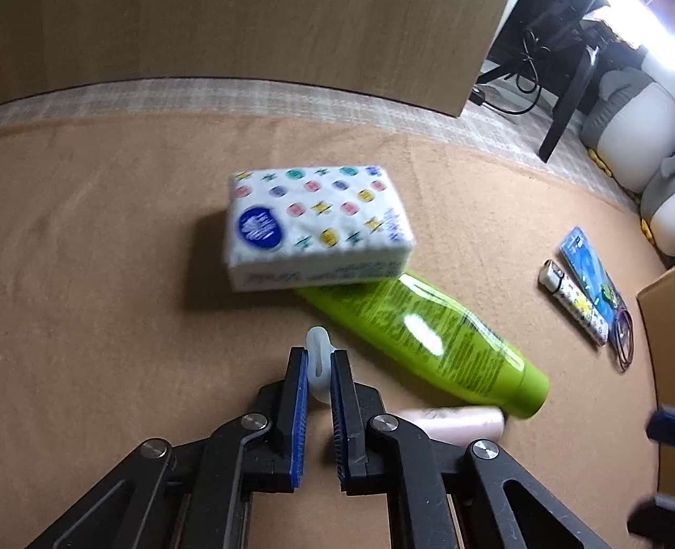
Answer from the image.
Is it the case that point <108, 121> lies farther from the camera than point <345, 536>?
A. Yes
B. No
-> A.
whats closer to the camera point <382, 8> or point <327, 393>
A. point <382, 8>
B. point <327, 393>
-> B.
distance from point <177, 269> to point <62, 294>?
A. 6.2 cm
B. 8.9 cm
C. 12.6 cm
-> A.
